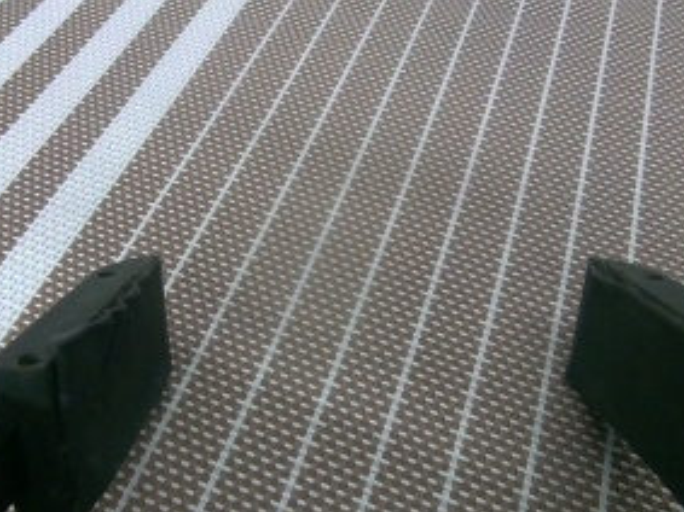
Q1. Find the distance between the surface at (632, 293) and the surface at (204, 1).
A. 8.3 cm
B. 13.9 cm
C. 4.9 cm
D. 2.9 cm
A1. B

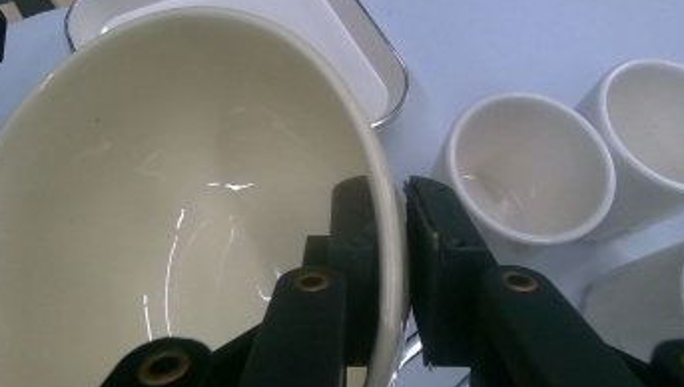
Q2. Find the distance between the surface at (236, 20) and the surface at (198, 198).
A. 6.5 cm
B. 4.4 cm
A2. A

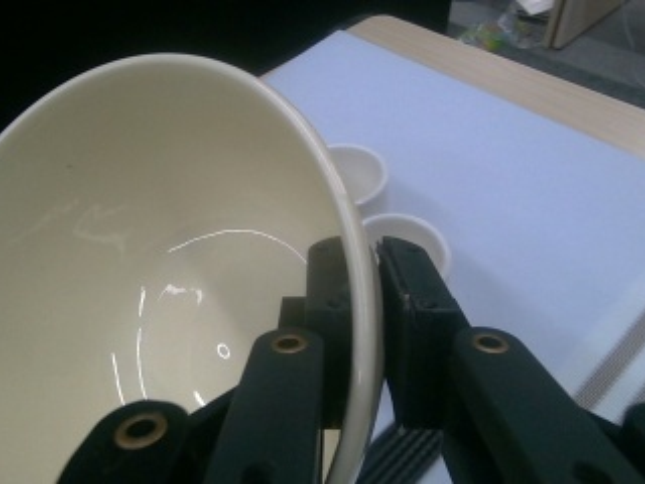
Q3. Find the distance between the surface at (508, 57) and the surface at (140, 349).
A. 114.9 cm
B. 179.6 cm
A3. B

